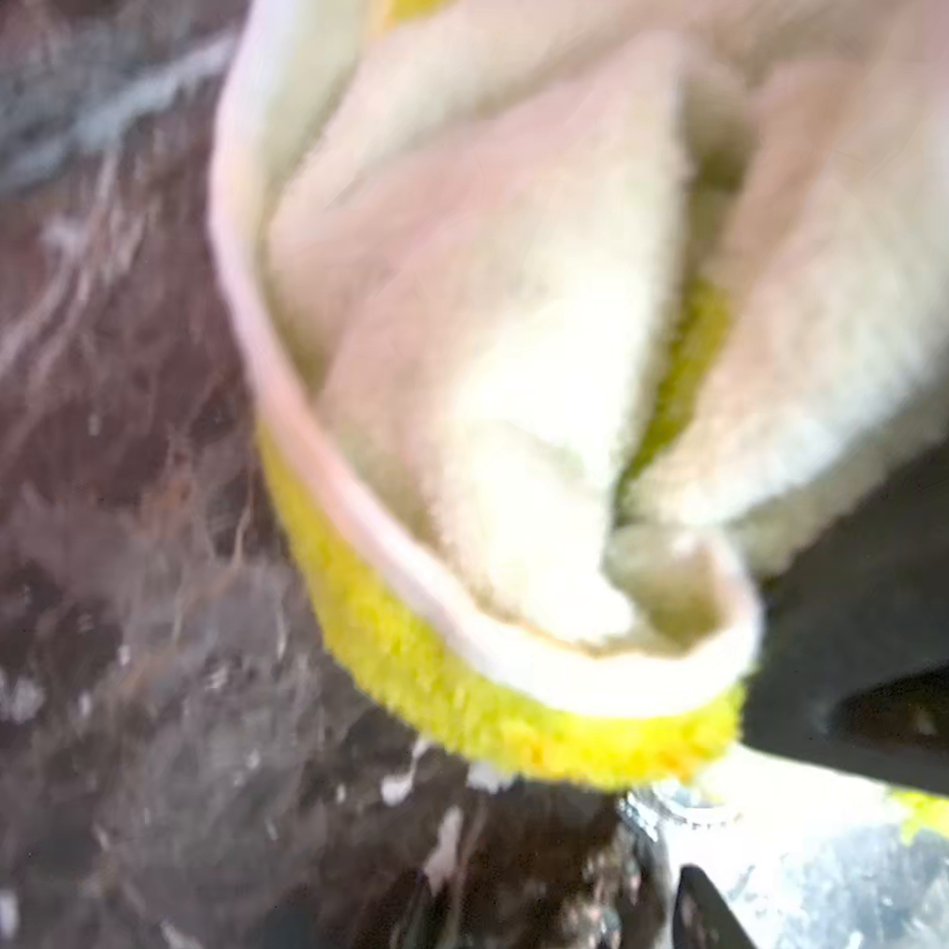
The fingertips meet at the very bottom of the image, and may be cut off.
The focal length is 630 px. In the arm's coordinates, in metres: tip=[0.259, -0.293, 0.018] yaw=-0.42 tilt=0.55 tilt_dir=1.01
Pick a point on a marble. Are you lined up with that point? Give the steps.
Marble: at (24, 917)
Where the gripper would land: (547, 885)
Error right in the picture ≈ -0.077 m
Error up in the picture ≈ -0.002 m
Picture right, in the arm's axes = (cos(yaw), sin(yaw)) = (cos(-0.42), sin(-0.42)) = (0.913, -0.408)
Picture up, in the arm's axes = (-sin(yaw), cos(yaw)) = (0.408, 0.913)
Move = error right * picture right + error up * picture up = -0.077 * (0.913, -0.408) + (-0.002) * (0.408, 0.913) = (-0.071, 0.030) m
Target = tip + move = (0.259, -0.293) + (-0.071, 0.030) = (0.188, -0.263) m
Distance to move = sqrt((-0.071)^2 + 0.030^2) = 0.077 m
Lined up (within 0.02 m)? 0.077 >= 0.02, so no
